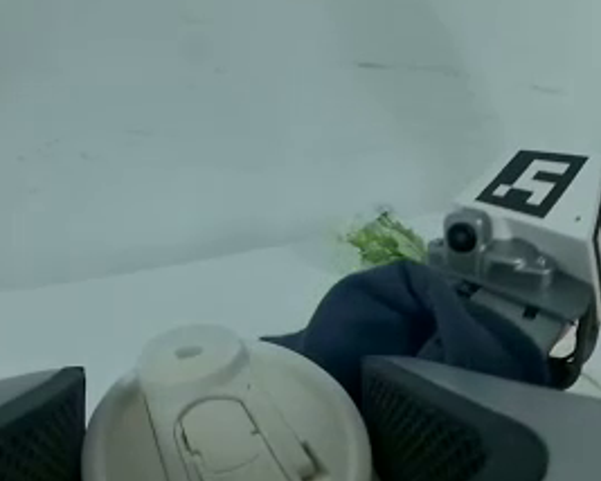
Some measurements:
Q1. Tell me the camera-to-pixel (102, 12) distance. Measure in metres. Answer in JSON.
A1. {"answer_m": 0.340}

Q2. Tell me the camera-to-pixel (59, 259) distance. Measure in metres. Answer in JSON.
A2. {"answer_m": 0.439}

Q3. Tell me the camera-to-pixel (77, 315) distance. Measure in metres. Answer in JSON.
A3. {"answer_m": 0.398}

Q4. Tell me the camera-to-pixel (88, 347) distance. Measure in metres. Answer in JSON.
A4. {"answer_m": 0.349}

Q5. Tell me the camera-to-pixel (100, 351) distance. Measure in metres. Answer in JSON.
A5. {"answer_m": 0.346}

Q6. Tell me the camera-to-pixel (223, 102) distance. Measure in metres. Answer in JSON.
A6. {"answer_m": 0.482}

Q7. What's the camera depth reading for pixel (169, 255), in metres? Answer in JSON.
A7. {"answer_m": 0.532}

